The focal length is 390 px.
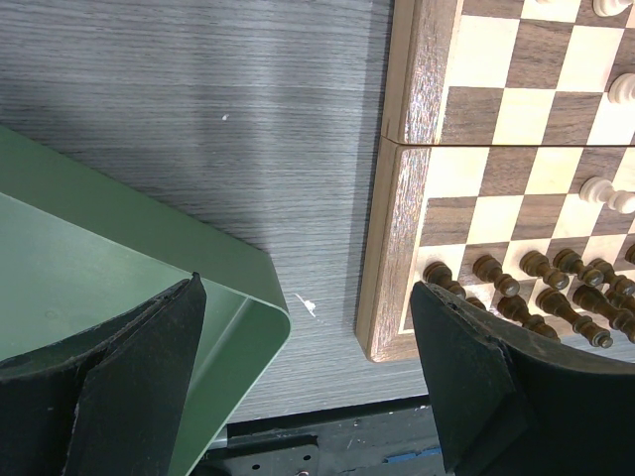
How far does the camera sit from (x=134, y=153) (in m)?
0.188

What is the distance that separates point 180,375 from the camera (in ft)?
0.393

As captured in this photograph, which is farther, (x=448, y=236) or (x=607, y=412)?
(x=448, y=236)

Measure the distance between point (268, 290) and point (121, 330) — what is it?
0.311ft

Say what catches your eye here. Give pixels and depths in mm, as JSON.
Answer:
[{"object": "green tray", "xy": [89, 277], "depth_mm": 211}]

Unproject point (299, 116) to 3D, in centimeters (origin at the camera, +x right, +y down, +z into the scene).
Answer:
(-1.0, -6.3, 19.9)

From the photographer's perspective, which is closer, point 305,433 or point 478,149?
point 478,149

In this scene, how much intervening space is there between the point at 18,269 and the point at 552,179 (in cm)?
29.5

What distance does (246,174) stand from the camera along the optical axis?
206 millimetres

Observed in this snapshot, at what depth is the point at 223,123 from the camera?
192 millimetres

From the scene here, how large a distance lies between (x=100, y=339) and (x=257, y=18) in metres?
0.154

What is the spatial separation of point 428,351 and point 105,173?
168mm

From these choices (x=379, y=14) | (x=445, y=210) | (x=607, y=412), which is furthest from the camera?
(x=445, y=210)

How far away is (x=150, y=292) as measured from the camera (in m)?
0.223

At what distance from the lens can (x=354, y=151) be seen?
214 millimetres

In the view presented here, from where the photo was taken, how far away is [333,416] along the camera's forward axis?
1.011ft

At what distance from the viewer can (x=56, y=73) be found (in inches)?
6.58

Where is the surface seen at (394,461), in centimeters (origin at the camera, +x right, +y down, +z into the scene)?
(6.8, 19.8, 34.6)
